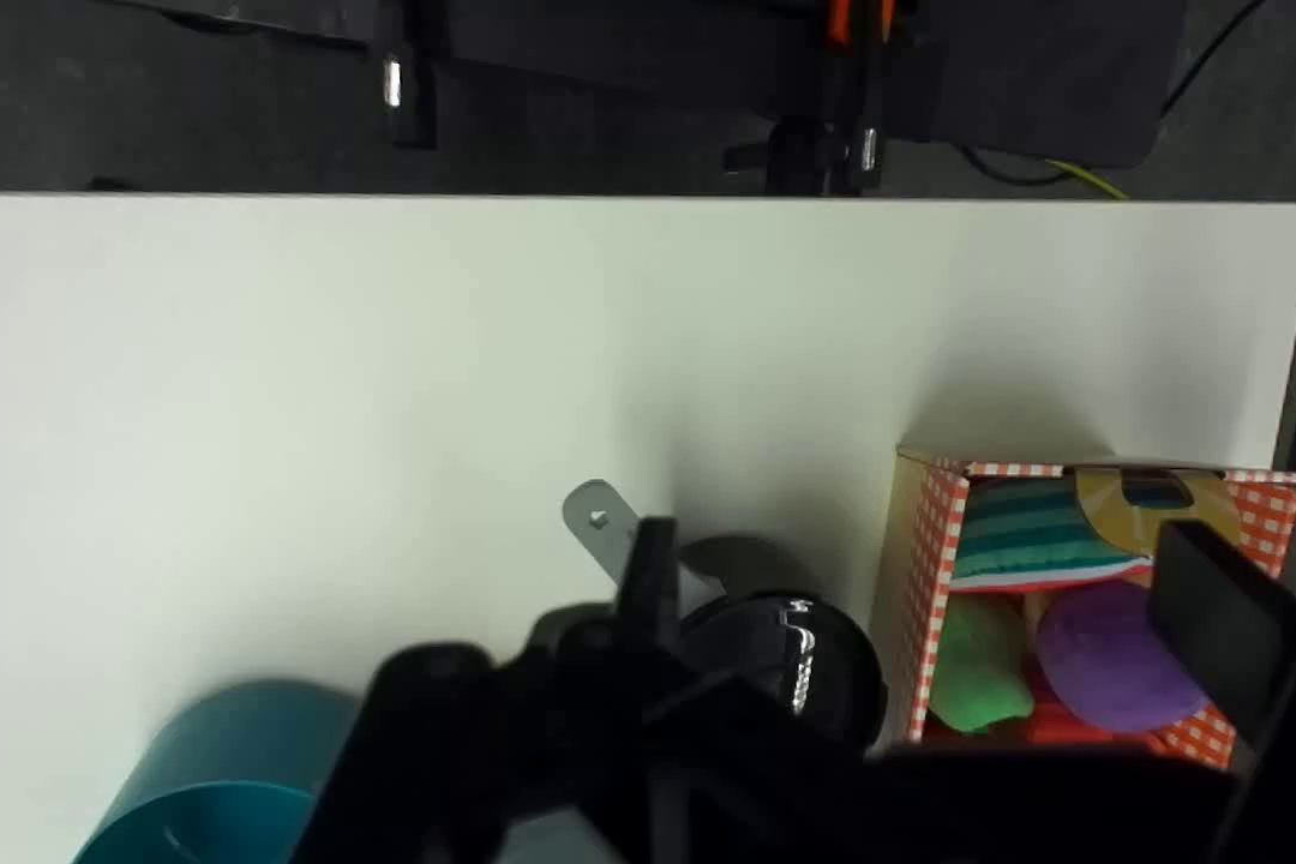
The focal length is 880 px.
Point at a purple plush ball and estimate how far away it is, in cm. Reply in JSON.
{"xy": [1119, 679], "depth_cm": 38.5}
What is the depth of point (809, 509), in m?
0.461
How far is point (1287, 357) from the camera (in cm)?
51.9
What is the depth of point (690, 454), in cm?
43.4
